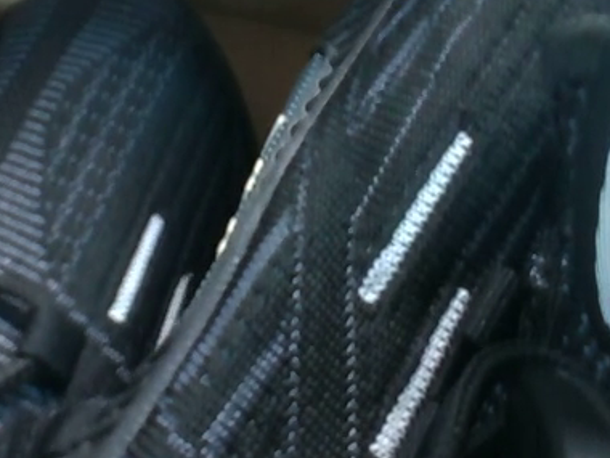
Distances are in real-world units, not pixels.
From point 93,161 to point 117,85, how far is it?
2.1 cm

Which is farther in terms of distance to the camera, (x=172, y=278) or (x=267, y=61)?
(x=267, y=61)

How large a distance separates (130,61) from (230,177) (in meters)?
0.030

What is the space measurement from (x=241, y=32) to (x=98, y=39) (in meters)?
0.068

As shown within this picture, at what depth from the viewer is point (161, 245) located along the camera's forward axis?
0.171m

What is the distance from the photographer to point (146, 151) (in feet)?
0.592

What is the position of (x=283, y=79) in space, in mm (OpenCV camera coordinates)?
(-6, -38, 249)

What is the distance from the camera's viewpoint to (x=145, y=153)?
0.180 metres

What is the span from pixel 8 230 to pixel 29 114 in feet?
0.094

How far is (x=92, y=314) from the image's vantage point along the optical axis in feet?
0.506

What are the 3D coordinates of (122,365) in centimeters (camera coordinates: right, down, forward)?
(-2.9, 2.2, 15.4)

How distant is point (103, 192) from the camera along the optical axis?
170 millimetres

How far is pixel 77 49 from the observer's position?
0.190 meters

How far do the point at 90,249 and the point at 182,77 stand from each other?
0.050 meters

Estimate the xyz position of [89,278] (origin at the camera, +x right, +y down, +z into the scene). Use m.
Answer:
(-0.035, 0.008, 0.158)

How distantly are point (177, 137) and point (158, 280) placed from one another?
3.3 cm

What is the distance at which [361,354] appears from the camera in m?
0.105

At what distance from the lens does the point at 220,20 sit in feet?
0.845

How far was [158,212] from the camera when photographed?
0.174 metres
